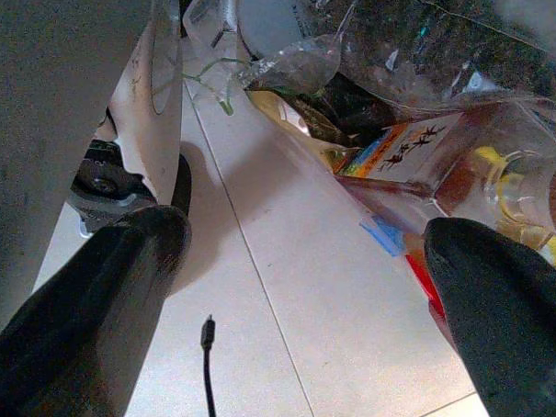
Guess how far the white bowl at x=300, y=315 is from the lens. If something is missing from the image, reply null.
null

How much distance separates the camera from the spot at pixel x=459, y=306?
approx. 8.5cm

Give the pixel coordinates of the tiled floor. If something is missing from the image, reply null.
x=283, y=287

